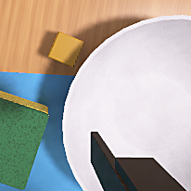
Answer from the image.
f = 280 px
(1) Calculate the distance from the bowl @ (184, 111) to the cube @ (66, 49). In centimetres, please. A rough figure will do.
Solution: I'd say 13 centimetres.
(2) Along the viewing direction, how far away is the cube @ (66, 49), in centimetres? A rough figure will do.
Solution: About 24 centimetres.
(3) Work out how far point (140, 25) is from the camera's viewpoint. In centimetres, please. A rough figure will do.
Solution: The camera is 22 centimetres from point (140, 25).
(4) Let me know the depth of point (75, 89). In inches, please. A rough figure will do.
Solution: 9 inches or so.
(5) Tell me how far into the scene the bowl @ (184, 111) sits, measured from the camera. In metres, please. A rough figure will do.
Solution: The bowl @ (184, 111) sits about 0.29 metres away.
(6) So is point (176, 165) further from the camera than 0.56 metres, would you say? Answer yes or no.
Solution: No.
